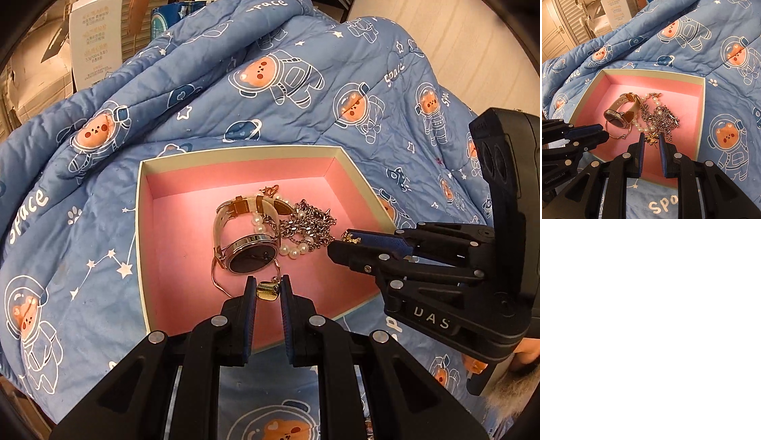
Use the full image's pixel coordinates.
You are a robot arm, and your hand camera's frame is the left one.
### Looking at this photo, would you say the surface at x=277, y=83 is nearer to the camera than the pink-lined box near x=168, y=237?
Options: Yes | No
No

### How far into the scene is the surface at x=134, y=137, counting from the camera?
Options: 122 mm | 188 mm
188 mm

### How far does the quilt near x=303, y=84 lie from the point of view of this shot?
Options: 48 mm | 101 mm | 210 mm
210 mm

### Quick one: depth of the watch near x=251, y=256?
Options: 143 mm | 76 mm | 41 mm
143 mm

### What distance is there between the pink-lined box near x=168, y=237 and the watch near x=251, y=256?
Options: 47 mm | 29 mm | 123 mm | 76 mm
76 mm

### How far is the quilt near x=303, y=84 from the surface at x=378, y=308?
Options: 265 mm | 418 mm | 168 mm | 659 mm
265 mm

